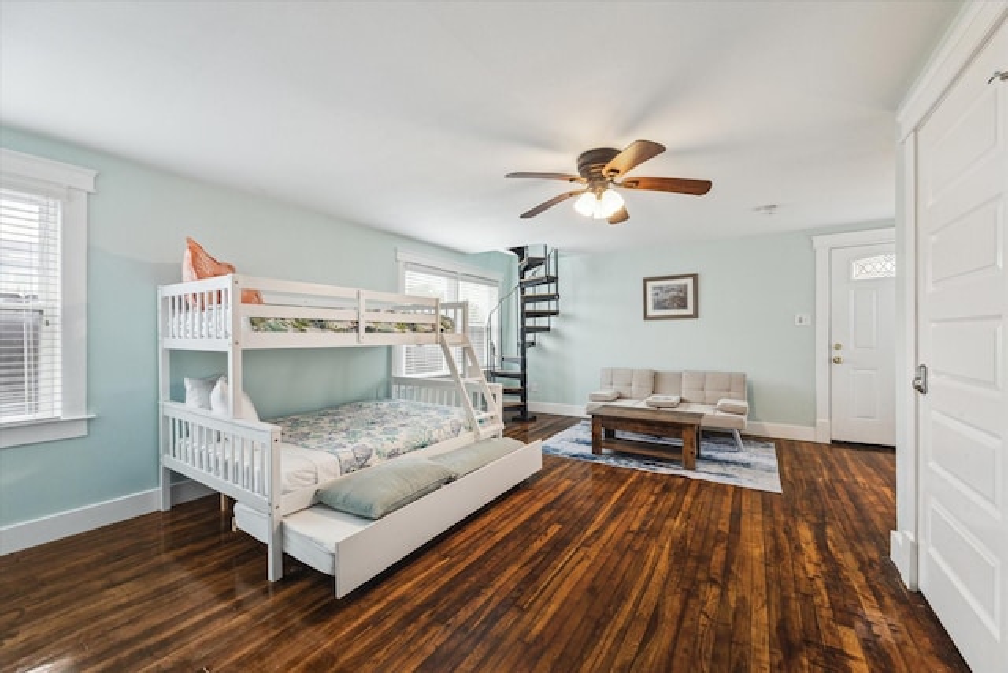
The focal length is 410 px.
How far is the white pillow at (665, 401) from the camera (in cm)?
428.5
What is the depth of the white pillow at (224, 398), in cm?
240.6
